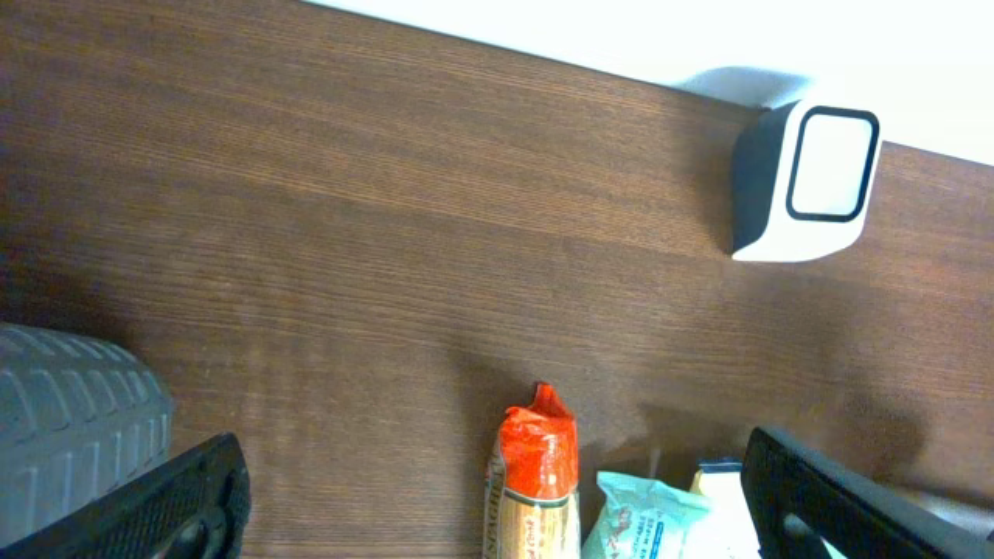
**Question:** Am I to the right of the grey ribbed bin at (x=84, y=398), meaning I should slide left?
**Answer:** yes

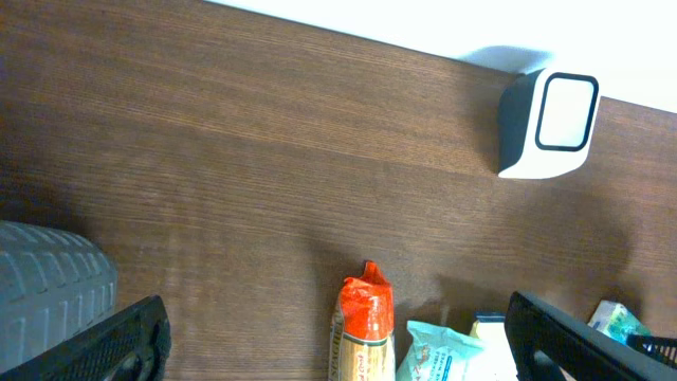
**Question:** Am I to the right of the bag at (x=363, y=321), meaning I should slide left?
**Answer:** no

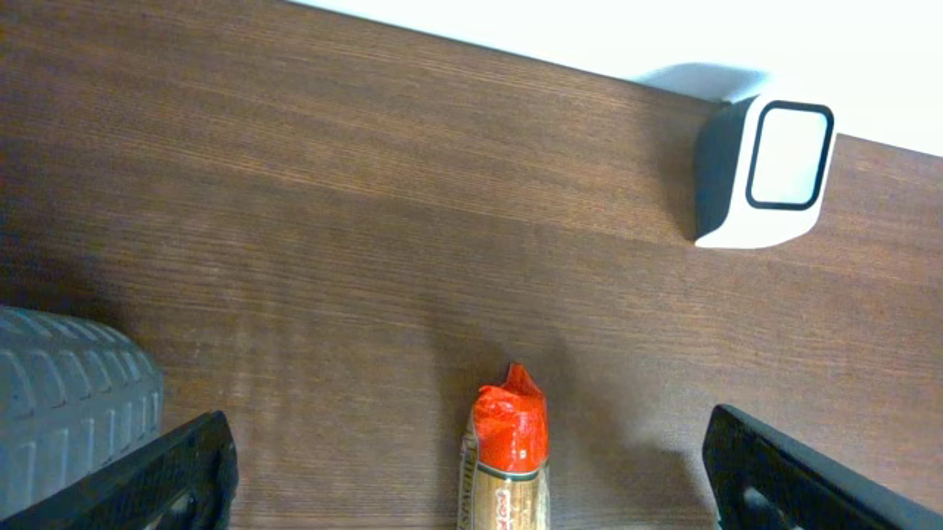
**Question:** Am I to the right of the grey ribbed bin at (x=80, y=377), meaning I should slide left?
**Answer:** yes

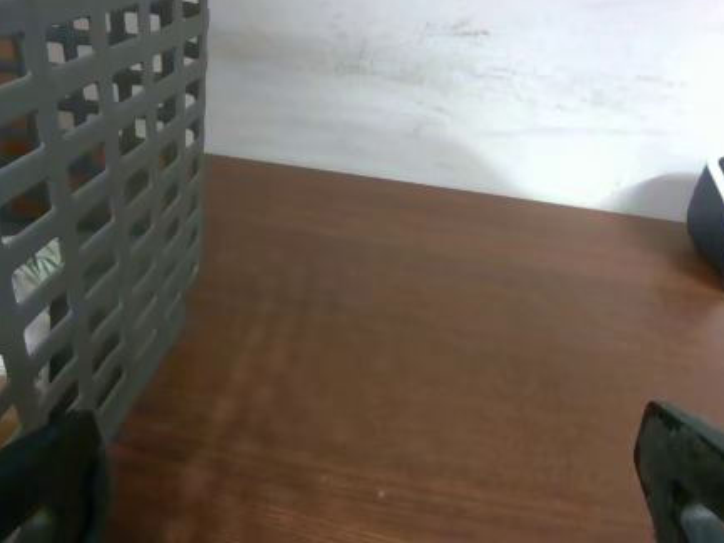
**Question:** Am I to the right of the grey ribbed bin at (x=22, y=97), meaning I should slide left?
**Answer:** yes

